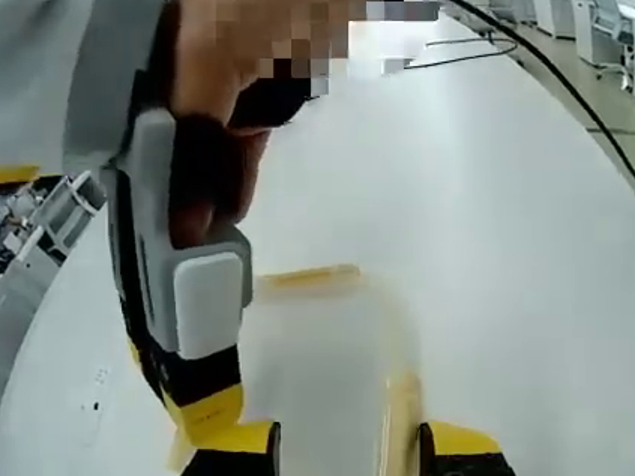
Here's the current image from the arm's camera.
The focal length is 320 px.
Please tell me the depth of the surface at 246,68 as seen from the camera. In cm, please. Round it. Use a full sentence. Relative to the camera, the surface at 246,68 sits at a depth of 8 cm.
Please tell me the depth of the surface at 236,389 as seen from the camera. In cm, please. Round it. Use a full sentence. Relative to the camera, the surface at 236,389 sits at a depth of 10 cm.
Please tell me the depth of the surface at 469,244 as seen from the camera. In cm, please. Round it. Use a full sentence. Relative to the camera, the surface at 469,244 sits at a depth of 23 cm.
